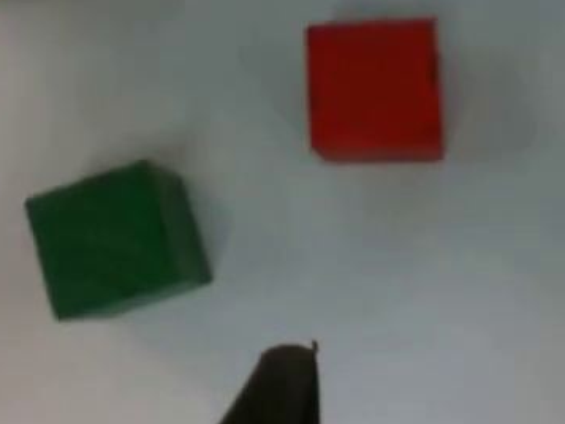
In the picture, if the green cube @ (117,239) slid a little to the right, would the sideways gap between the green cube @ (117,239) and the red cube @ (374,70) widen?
No.

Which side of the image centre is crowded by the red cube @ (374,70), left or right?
Right.

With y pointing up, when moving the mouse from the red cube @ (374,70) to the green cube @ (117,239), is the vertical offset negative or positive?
Negative.

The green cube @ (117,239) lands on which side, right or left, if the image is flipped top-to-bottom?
Left.

